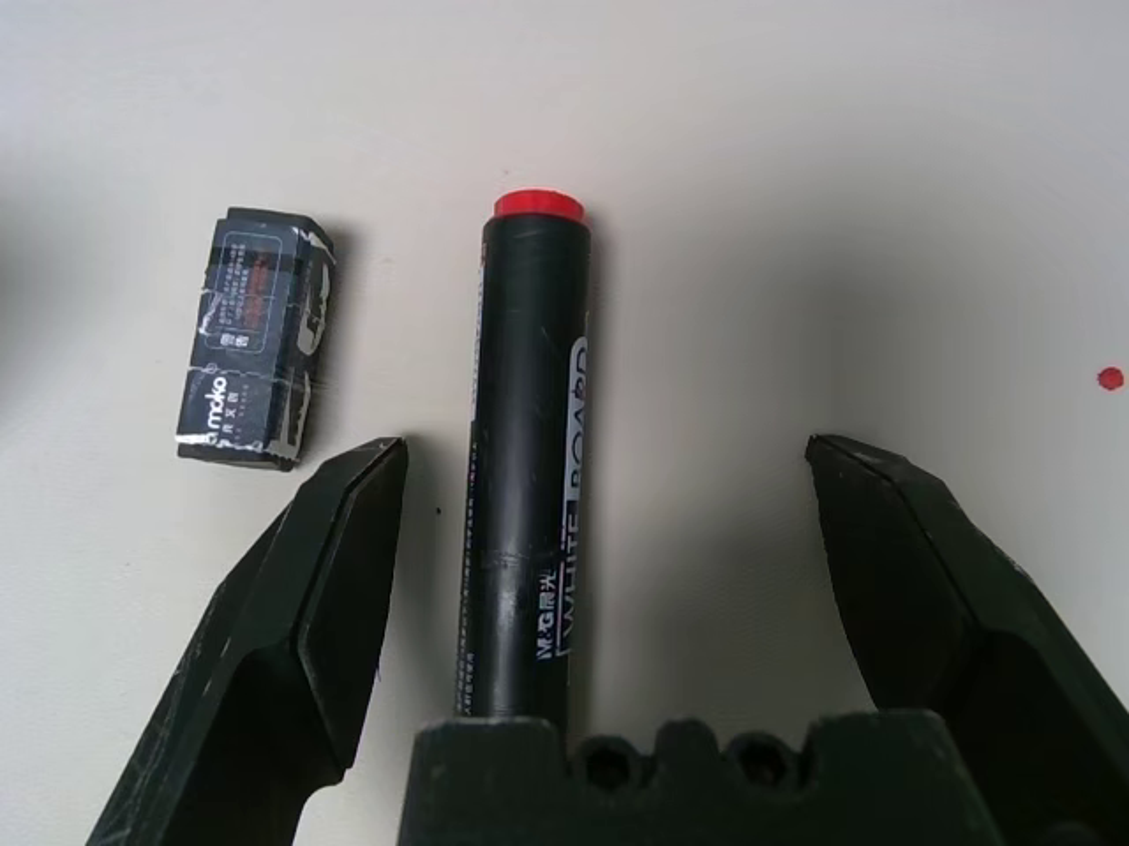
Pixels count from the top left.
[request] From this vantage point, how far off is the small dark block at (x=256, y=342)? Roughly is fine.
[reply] 12 centimeters
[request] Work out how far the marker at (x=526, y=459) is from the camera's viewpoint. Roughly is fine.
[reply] 11 centimeters
